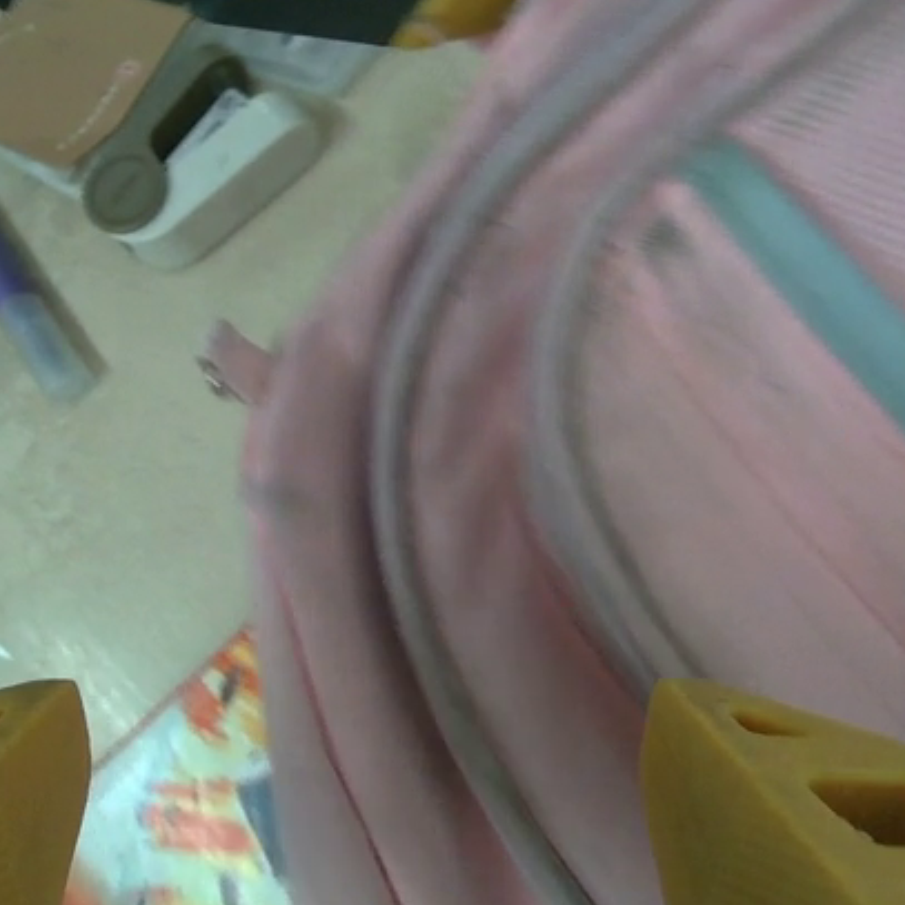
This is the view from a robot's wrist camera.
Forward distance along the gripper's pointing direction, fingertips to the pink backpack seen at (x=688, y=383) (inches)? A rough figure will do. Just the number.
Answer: 2
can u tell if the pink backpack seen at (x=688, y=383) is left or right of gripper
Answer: right
